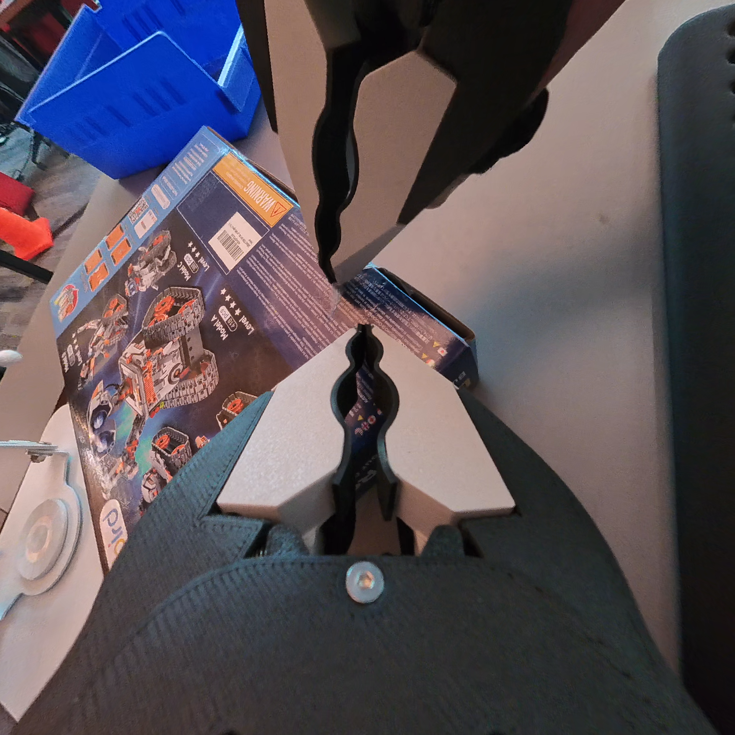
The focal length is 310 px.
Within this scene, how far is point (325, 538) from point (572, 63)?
35.6cm

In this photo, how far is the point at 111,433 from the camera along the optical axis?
19.1 centimetres

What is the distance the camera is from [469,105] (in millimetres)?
72

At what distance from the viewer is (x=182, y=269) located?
21.1 cm

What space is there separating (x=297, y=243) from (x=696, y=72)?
23.3 cm

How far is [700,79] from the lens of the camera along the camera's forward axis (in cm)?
16.3

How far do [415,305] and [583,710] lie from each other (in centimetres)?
12.6

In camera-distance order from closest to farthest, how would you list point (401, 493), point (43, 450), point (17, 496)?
point (401, 493)
point (43, 450)
point (17, 496)

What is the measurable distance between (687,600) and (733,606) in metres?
0.013

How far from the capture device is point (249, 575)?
0.050 m

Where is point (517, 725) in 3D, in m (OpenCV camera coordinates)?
(0.018, 0.043, 0.037)

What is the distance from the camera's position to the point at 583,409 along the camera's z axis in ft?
0.507

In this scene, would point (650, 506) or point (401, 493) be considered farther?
point (650, 506)

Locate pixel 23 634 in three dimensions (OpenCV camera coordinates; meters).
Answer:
(-0.277, 0.214, 0.248)

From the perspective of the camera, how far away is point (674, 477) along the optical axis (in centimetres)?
13.1

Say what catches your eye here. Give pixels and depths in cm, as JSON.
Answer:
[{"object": "dark grey perforated slab", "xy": [700, 318], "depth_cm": 13.6}, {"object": "pale grey table", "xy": [556, 278], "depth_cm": 17.8}, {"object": "round metal disc", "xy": [40, 536], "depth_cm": 26.2}, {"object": "blue plastic bin", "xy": [131, 92], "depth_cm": 31.6}]

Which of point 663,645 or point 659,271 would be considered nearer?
point 663,645

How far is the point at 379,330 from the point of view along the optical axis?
126mm
